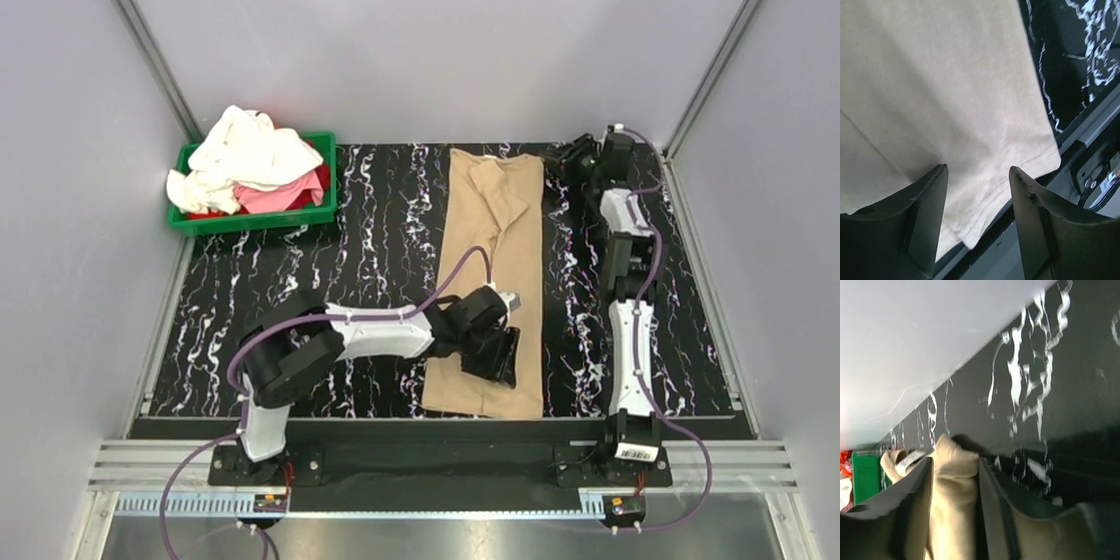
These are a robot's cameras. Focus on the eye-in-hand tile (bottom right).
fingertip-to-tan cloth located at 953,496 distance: 0.023 metres
